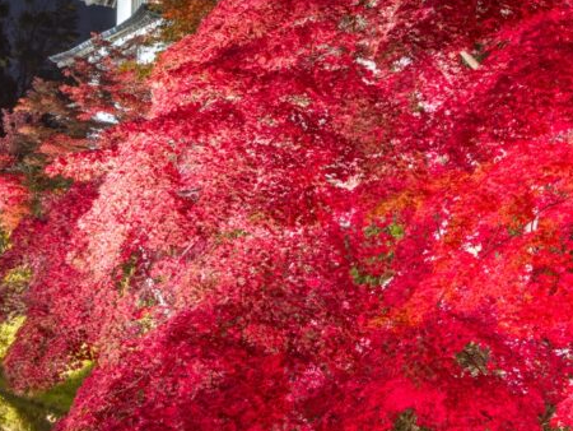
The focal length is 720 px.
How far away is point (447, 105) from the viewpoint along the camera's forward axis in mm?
5931

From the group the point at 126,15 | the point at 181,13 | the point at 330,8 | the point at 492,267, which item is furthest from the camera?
the point at 126,15

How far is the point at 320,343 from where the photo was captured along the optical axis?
544cm

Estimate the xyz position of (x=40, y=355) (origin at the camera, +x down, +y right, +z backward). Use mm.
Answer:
(1463, -2586, -7507)

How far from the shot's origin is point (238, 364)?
17.1ft

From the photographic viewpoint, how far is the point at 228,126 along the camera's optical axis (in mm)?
5429

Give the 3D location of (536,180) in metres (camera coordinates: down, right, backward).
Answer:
(-0.24, 1.66, -4.93)

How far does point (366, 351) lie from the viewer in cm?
587

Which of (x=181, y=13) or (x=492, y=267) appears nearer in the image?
(x=492, y=267)

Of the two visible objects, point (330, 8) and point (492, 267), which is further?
point (330, 8)

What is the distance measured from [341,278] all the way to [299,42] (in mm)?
2056

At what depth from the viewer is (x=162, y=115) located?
5.64 m

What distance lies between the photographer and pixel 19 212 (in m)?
14.5

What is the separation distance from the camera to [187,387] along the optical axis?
5146mm

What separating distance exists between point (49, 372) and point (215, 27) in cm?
382

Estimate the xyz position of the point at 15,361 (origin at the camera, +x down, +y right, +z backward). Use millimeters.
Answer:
(1539, -2857, -7541)

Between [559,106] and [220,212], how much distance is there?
252 cm

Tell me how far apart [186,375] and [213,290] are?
2.09 ft

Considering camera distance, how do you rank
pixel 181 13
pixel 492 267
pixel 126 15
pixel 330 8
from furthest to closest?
1. pixel 126 15
2. pixel 181 13
3. pixel 330 8
4. pixel 492 267

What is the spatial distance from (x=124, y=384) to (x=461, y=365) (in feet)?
11.6

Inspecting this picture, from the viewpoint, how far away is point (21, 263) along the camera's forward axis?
8.98m

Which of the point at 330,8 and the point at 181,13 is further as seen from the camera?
the point at 181,13

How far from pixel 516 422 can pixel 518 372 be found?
0.42 m
